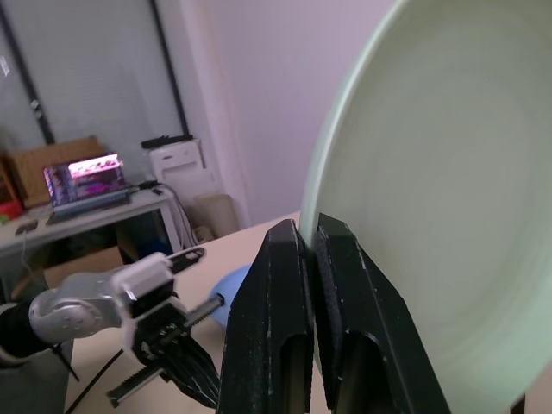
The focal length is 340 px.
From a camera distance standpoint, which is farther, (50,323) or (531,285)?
(50,323)

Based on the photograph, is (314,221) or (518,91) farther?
(518,91)

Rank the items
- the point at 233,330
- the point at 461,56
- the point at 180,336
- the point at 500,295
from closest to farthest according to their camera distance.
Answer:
the point at 233,330 < the point at 461,56 < the point at 500,295 < the point at 180,336

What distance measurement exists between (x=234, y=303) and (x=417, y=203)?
8.2 cm

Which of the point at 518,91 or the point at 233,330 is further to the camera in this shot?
the point at 518,91

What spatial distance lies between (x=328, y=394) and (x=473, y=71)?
118mm

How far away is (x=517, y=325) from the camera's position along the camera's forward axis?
15.8cm

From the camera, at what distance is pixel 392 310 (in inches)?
2.54

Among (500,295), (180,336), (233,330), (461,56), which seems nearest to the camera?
(233,330)

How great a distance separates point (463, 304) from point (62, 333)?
0.367m

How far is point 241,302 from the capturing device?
65mm

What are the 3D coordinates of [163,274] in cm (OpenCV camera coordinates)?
(-8.9, 5.7, 27.9)

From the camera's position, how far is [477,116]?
0.127 m

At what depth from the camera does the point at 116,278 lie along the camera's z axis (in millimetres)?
269

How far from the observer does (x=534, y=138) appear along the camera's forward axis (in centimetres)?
14.5

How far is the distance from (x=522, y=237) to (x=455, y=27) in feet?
0.348

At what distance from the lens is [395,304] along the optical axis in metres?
0.065

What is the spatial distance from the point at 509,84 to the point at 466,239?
6.3 cm

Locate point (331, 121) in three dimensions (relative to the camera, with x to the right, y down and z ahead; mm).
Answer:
(14, -19, 78)

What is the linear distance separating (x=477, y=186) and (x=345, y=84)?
9.1cm

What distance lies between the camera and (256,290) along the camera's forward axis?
0.220 feet

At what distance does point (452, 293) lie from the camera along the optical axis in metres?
0.145

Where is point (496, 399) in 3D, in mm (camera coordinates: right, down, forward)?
(97, 84, 145)
